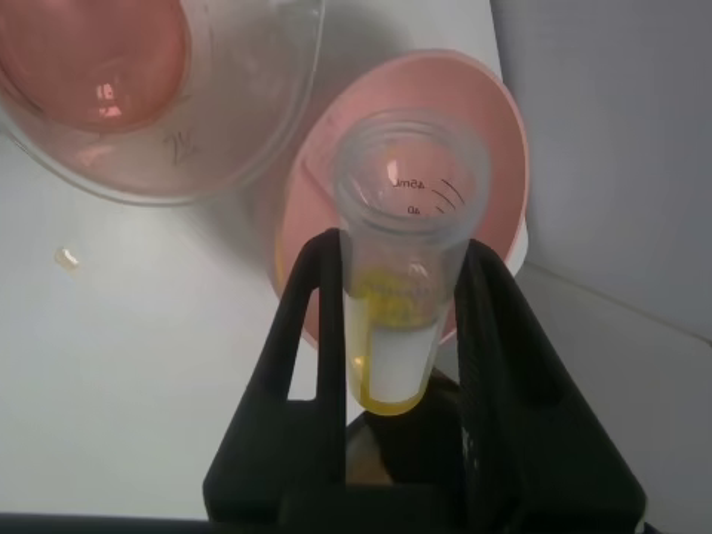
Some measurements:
Question: Find out if the pink bowl at (487,134) is farther than 30 centimetres from the camera
Answer: nope

Question: Tell me the distance from the viewpoint to the spot at pixel (508,119).
Answer: 23.9 centimetres

Question: I need to know which of the spot at pixel (22,80) and the spot at pixel (623,340) is farther from the camera.
Answer: the spot at pixel (623,340)

Question: As seen in the photo, which lies farther from the camera: the spot at pixel (132,177) or the spot at pixel (637,269)?
Answer: the spot at pixel (637,269)

Question: Find how much deeper the spot at pixel (647,472) is than the spot at pixel (178,370) in this image.
Answer: 20.3 centimetres

Question: I'm wondering how far the spot at pixel (508,119) is from the spot at pixel (178,370).
Answer: 21.7 centimetres

